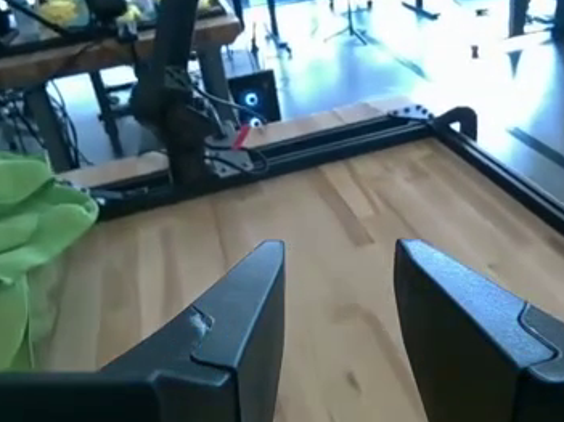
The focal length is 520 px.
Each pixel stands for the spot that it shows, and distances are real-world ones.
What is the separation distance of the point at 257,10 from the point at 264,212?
13.575 feet

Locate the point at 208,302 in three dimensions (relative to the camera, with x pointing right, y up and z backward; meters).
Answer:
(-0.011, -0.013, -0.077)

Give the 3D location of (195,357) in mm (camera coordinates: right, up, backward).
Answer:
(-10, -17, -62)

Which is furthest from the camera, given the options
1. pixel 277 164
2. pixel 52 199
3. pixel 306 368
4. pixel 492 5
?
pixel 492 5

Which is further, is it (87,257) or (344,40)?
(344,40)

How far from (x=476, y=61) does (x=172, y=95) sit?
333.6 centimetres

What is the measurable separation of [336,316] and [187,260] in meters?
0.204

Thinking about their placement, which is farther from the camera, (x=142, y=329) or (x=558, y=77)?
(x=558, y=77)

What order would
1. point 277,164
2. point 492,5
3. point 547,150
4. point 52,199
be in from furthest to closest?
1. point 492,5
2. point 547,150
3. point 277,164
4. point 52,199

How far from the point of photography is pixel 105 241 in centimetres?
68.9

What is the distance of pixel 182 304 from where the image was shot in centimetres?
56.2

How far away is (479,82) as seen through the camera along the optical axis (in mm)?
3179

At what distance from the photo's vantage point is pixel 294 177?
2.465 feet

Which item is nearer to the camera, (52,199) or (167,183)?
(52,199)

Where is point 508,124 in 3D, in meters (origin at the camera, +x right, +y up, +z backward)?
(1.189, 0.454, -2.669)

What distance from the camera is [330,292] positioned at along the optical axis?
0.539 meters

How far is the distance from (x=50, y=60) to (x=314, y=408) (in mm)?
1559

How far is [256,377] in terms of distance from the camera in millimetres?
68

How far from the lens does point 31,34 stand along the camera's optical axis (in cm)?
186.7

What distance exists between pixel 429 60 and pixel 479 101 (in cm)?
83.9

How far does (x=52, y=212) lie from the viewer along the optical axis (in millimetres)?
509

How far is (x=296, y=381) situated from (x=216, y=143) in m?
0.417

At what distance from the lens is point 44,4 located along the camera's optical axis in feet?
7.174
